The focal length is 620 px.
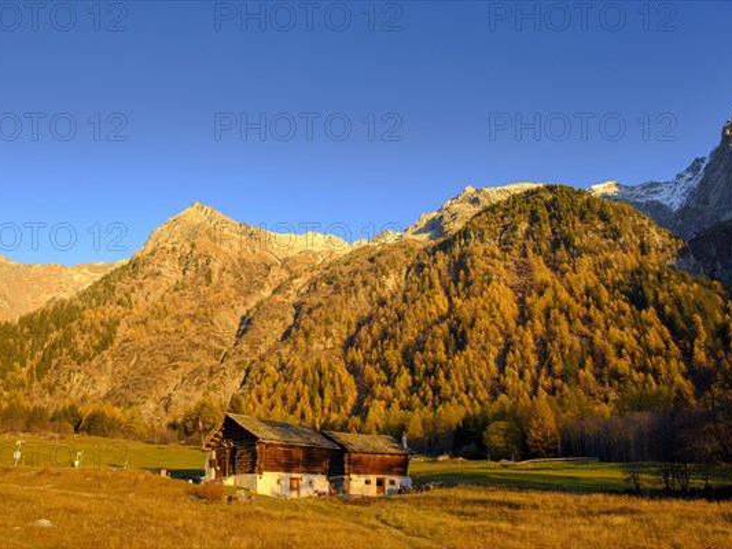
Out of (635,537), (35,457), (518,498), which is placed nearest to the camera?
(635,537)

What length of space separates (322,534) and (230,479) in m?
34.0

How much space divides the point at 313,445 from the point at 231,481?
8562mm

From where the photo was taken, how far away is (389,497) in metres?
52.6

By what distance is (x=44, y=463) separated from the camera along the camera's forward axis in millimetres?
72060

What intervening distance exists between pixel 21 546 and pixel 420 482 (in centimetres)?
5353

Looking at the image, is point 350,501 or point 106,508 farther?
point 350,501

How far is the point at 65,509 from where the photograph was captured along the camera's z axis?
29.9 meters

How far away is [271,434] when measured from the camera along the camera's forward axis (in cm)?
5857

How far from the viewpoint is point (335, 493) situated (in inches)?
2476

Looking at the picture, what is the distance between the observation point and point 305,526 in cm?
3051

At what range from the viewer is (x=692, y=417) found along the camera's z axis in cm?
4781

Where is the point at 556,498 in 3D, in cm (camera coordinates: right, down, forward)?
(1295, 1528, 4219)

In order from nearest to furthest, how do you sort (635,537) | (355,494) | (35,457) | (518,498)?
(635,537) → (518,498) → (355,494) → (35,457)

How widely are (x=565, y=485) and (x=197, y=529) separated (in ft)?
130

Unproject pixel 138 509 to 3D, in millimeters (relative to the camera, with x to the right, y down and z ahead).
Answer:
(-11982, 12387, 31980)

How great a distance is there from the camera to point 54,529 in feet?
80.8

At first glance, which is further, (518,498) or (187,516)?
(518,498)

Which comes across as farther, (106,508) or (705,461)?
(705,461)

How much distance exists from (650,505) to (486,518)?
1032cm

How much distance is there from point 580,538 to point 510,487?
25.4 m

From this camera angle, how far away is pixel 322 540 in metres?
26.0

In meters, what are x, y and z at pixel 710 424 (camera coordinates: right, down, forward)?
(24.97, 10.93, 45.34)
